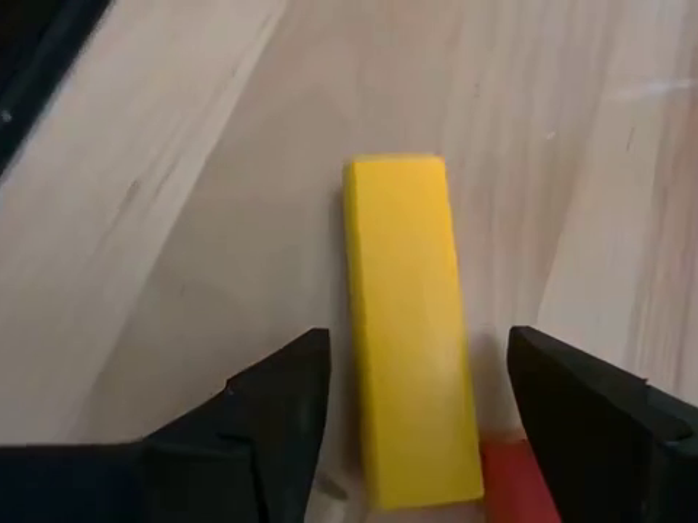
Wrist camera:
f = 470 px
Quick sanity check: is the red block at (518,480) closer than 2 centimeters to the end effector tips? no
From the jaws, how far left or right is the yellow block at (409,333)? Best guess: 0.4 centimeters to the left.
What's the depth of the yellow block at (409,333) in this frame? About 10.0 centimeters from the camera.
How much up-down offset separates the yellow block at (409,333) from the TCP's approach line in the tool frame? Just 0.7 centimeters up.
